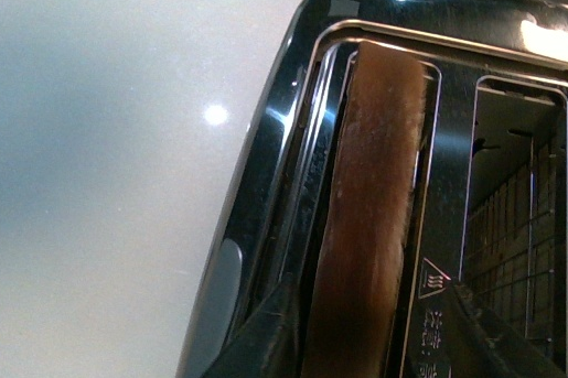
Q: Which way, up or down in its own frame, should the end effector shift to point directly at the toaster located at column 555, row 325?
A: Down.
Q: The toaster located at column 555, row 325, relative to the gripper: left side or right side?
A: Right.
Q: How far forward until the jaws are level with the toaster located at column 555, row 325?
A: About 3.2 centimetres.
